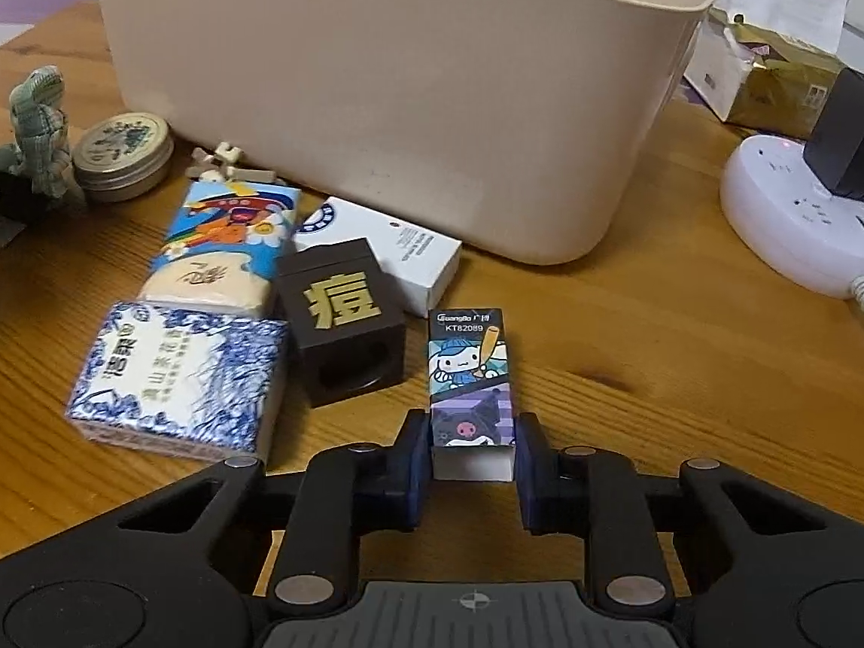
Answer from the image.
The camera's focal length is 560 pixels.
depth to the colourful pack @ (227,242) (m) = 0.19
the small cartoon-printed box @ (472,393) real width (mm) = 21
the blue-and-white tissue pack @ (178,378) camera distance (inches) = 6
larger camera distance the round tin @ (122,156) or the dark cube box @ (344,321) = round tin
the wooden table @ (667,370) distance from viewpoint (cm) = 21
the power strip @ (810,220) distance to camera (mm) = 248
